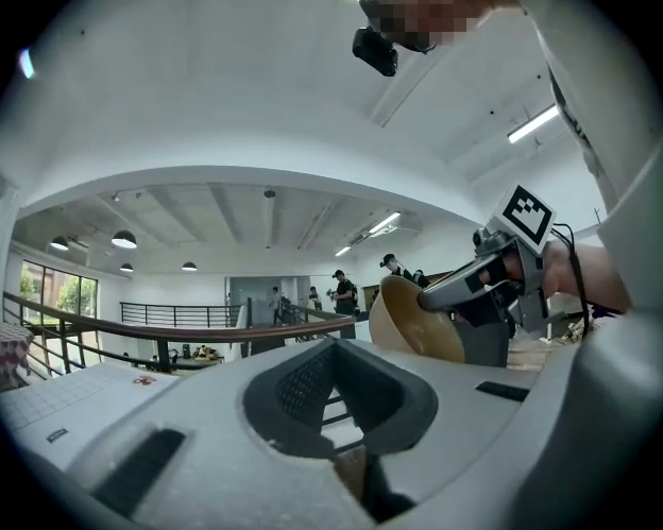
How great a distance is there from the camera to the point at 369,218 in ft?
14.244

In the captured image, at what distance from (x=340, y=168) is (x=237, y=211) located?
3.698 metres

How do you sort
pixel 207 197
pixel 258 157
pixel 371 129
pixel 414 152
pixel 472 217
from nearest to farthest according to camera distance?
1. pixel 258 157
2. pixel 371 129
3. pixel 414 152
4. pixel 472 217
5. pixel 207 197

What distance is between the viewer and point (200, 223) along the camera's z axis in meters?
3.789

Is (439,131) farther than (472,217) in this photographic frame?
No

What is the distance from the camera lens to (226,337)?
81.1cm

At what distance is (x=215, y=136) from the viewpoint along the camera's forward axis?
0.867 metres

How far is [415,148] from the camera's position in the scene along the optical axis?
1.791 m

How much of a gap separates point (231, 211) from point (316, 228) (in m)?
2.407

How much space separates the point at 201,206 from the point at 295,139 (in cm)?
357.0

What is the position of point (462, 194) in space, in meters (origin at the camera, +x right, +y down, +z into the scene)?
(2.194, -1.154, 2.084)

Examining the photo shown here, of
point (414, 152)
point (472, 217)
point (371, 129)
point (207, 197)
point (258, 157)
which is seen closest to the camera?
point (258, 157)

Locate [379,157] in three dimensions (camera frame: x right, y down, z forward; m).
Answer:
(0.507, -1.119, 1.434)

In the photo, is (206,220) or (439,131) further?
(206,220)

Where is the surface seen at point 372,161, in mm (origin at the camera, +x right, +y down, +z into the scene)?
(404, -1013, 1376)

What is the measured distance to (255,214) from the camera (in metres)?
4.013

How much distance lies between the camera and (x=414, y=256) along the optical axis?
4.169 m

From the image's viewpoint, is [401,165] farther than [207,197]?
No

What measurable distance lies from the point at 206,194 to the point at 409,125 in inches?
160.46

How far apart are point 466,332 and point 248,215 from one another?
15.860ft

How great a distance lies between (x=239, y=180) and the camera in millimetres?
1039

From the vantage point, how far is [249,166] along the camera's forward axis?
944 mm

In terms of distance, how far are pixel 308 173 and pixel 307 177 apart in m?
0.044
